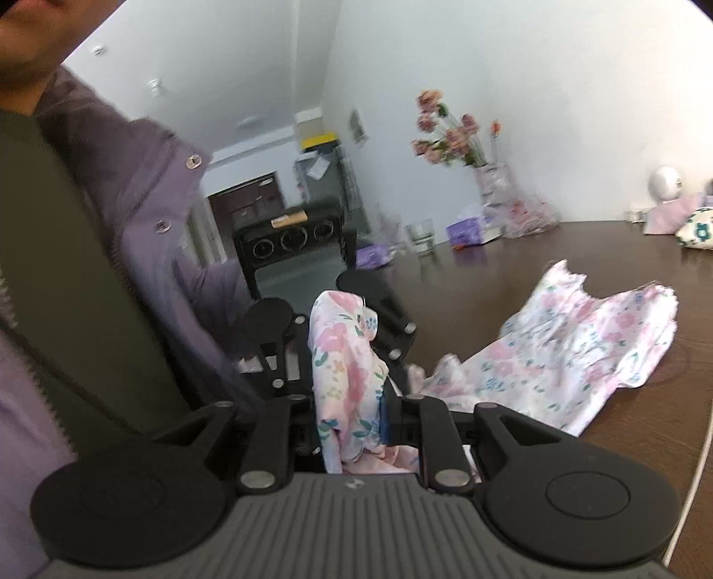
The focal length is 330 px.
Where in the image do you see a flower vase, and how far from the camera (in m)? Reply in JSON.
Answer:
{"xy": [490, 187], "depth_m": 1.136}

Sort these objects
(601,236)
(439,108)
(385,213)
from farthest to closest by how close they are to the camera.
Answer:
(385,213)
(439,108)
(601,236)

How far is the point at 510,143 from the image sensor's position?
1052mm

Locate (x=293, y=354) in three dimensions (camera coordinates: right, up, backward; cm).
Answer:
(-5.1, -3.9, -25.9)

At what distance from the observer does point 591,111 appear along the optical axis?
649 millimetres

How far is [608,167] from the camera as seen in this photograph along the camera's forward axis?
0.68m

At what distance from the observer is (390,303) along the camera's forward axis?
0.29m

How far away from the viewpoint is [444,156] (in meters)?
1.21

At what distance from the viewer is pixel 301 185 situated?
372.0 cm

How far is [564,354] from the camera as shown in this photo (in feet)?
0.75

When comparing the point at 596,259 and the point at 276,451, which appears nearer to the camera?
the point at 276,451

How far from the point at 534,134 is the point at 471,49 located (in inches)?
17.97

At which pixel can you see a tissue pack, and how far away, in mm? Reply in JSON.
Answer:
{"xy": [468, 232], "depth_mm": 993}

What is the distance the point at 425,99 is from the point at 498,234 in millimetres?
526

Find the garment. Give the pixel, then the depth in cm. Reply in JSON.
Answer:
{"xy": [579, 343], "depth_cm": 22.9}

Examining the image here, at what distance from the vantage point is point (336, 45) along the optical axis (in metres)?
2.39

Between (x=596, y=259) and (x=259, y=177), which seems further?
(x=259, y=177)

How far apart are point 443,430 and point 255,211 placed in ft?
17.07

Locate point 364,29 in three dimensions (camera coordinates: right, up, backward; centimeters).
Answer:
(4.3, 190.8, -175.8)

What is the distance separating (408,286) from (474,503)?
28.23 inches

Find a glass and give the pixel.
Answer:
(420, 234)
